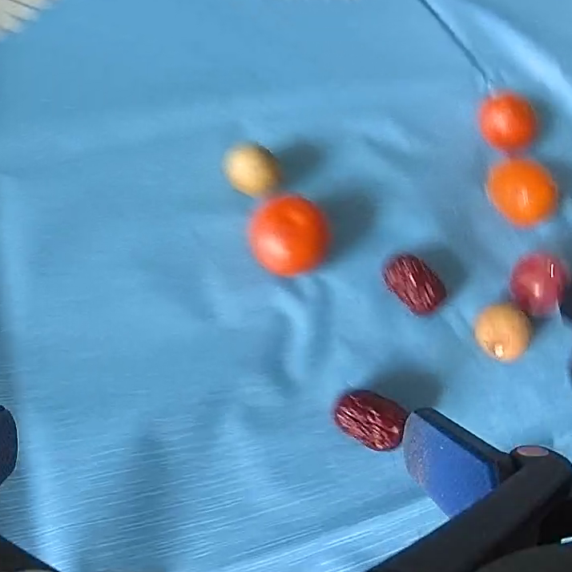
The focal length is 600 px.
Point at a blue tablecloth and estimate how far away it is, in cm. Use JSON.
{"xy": [40, 231], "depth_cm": 27.6}
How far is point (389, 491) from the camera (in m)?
0.22
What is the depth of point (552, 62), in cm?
36.2
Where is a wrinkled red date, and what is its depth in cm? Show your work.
Position in the image: (370, 419)
Edge pixels: (360, 442), (379, 395)
Apparent size = sqrt((379 - 360)^2 + (442 - 395)^2) = 51 px
Physical size: about 2.0 cm
Depth = focal length * physical size / apparent size = 600 * 2.0 / 51 = 23.5 cm
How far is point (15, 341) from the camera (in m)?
0.25
